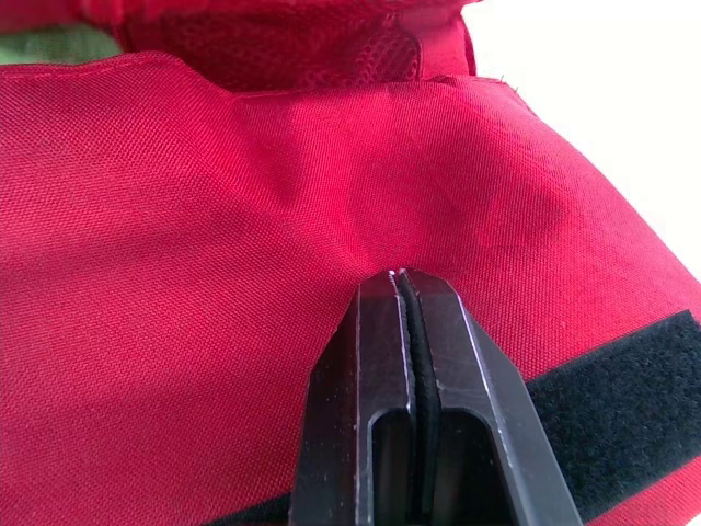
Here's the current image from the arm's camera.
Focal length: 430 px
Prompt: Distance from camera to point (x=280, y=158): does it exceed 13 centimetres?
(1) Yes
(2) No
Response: (2) No

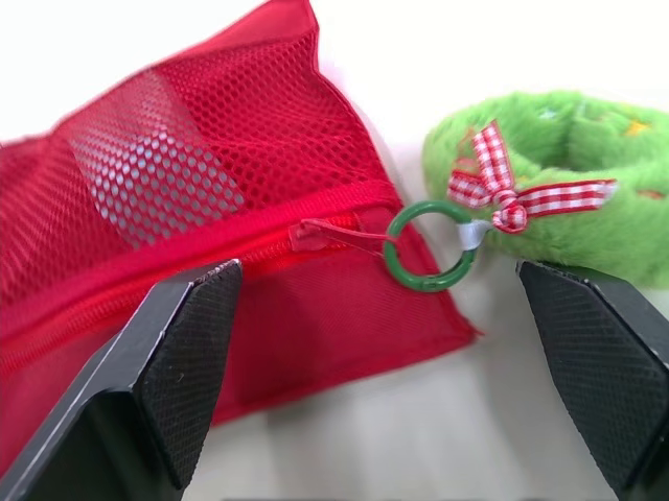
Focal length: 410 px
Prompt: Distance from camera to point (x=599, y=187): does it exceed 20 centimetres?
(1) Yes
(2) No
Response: (2) No

